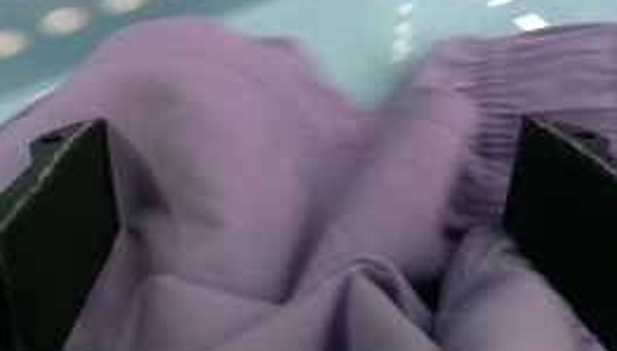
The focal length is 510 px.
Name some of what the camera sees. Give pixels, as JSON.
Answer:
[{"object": "purple cloth", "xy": [314, 283]}]

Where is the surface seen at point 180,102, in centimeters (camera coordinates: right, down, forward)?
(-2.9, -1.6, 11.2)

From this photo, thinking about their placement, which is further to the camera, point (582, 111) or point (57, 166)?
point (582, 111)

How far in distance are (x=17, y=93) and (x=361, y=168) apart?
91 mm

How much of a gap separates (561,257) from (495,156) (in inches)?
1.23

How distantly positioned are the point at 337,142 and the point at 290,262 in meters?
0.031

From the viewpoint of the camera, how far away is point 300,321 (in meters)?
0.087

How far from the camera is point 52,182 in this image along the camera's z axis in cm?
7.9

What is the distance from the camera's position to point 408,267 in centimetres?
10.6

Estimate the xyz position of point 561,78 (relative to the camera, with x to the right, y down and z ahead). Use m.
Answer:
(0.057, -0.022, 0.120)

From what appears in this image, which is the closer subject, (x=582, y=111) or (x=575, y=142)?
(x=575, y=142)

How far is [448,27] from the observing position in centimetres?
13.9

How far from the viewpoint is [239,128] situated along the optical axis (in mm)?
114

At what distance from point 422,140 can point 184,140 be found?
0.169 ft

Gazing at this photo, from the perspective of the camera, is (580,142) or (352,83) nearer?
(580,142)

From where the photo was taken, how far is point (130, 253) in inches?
4.29

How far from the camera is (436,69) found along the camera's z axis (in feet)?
0.406

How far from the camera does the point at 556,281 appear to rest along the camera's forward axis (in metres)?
0.094
